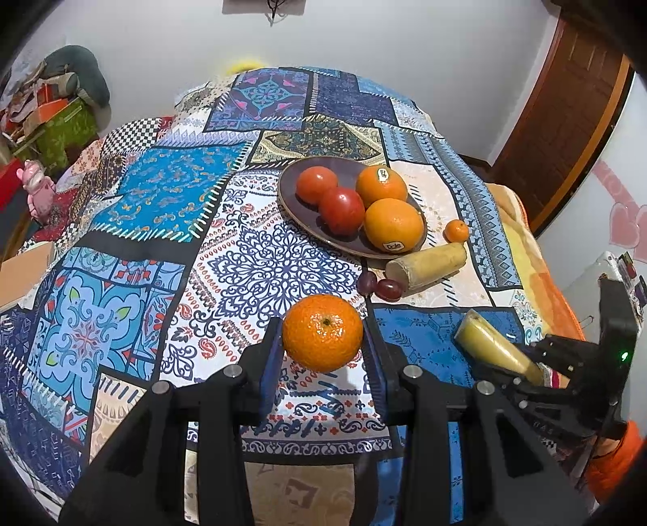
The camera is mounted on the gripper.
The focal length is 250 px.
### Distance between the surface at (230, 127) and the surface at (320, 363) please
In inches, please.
approx. 18.7 inches

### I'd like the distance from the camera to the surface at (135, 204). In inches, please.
approx. 9.8 inches

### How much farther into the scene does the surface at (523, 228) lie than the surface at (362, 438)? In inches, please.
approx. 8.2 inches

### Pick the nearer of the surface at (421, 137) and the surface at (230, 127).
the surface at (230, 127)

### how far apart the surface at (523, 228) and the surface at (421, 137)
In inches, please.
approx. 11.8 inches

